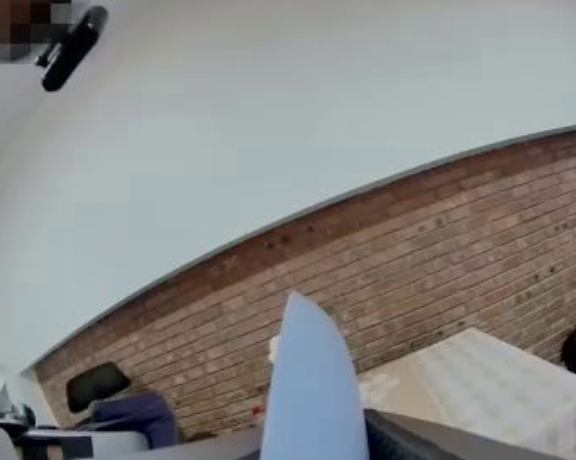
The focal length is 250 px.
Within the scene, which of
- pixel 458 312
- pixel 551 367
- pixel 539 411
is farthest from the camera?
pixel 458 312

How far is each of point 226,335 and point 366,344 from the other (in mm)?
679

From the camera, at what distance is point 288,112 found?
110.9 centimetres

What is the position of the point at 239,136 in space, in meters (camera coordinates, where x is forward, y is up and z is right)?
(1.130, 0.405, -0.213)

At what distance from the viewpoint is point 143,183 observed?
120.2 centimetres

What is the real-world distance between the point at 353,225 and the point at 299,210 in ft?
0.856

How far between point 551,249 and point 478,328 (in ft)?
1.926

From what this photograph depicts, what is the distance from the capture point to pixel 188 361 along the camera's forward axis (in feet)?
4.035

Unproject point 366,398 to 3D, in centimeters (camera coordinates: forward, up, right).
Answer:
(67.5, -53.6, 23.5)

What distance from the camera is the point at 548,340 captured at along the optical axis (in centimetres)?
78.0

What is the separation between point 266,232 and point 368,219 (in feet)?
1.536

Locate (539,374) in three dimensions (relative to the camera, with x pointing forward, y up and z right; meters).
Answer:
(0.373, -0.341, 0.616)

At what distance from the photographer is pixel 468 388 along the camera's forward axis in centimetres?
48.0

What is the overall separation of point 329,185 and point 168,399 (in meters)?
1.427

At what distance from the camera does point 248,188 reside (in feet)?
3.598

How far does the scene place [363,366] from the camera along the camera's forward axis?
1.004 metres

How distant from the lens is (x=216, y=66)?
1199 millimetres

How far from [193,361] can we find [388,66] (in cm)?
171.8

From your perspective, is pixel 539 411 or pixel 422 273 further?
pixel 422 273

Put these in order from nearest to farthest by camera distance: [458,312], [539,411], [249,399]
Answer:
[539,411]
[458,312]
[249,399]

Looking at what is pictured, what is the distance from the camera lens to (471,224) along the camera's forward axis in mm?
990

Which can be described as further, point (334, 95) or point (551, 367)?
point (334, 95)
